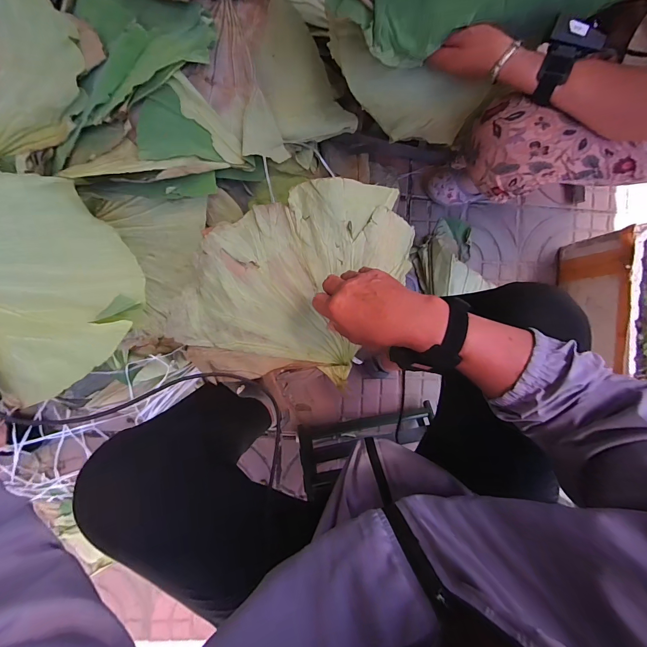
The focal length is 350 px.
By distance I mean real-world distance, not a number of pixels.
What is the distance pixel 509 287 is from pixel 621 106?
30.1cm

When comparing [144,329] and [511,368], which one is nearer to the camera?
[511,368]

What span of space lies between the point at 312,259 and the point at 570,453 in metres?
0.426

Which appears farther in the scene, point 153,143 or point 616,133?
point 153,143

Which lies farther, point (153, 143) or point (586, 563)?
point (153, 143)

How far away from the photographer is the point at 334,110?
0.742 m

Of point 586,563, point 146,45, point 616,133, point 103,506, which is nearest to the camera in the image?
point 586,563

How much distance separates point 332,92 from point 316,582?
855 millimetres

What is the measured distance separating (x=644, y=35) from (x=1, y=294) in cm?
93.4

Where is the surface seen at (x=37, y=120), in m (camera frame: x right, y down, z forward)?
(-0.566, -0.401, 0.701)

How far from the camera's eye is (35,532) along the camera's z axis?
1.016ft

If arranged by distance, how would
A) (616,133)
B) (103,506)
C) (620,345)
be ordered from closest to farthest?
(103,506) → (616,133) → (620,345)

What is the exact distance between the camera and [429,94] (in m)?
0.596

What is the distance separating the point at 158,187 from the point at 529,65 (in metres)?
0.622

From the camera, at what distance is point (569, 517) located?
26.9 cm

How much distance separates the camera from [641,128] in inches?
19.73

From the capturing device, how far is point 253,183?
2.461 ft

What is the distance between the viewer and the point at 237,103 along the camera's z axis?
2.266 ft

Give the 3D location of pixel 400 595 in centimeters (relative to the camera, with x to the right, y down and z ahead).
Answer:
(5.4, 19.2, 25.0)

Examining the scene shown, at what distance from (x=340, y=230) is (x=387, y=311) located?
0.248m

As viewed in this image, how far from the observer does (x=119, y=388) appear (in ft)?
2.767

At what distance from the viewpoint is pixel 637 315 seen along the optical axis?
736mm

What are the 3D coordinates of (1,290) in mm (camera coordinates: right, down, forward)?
(-399, -41, 439)
